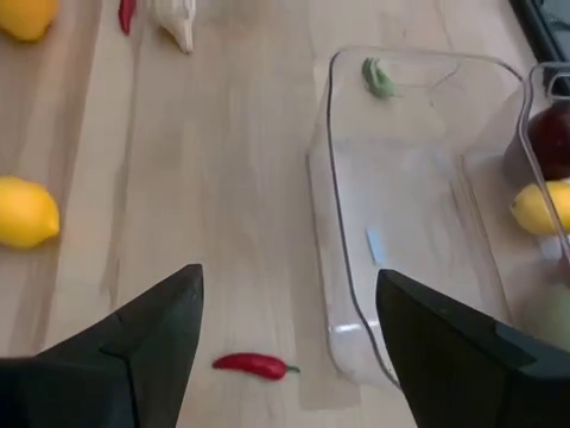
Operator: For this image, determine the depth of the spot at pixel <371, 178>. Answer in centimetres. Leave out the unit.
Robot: 38.8
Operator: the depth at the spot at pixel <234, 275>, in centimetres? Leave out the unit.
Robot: 32.0
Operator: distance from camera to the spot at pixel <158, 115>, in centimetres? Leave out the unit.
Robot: 37.0
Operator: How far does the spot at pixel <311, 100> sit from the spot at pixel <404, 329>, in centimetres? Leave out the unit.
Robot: 35.6
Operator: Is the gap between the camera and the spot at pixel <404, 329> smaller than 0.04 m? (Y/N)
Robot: N
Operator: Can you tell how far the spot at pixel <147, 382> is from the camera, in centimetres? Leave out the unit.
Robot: 6.3
